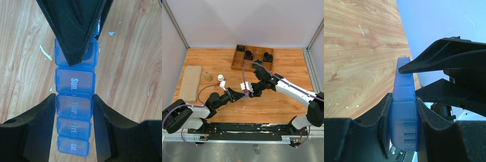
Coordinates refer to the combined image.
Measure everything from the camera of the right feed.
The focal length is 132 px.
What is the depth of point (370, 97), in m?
0.30
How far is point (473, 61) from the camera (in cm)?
13.9
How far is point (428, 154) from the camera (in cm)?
6.5
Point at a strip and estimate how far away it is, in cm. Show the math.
Position in the image: (404, 111)
Edges: (391, 104), (416, 104)
Apparent size = 416 - 391 = 25 px
Actual size ~ 2.1 cm
Distance = focal length * actual size / apparent size = 132 * 2.1 / 25 = 11.1 cm
